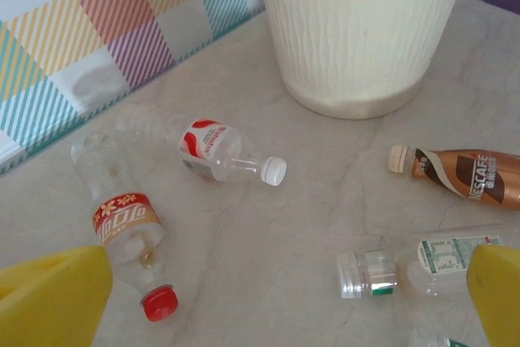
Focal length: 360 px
1. Looking across the image horizontally, which side of the white-cap red-label bottle near (222, 155) are the gripper fingers on?
Right
2. Which 3D move takes the white-cap red-label bottle near (222, 155) to the brown bottle near (483, 178), stated as camera left/right, up/down and forward/back distances?
Right: 27.7 cm / down: 2.2 cm / back: 4.3 cm
3. From the camera's view, to reach the red-cap bottle near (127, 229), which way must the green-label bottle near (410, 266) travel horizontally?
Left
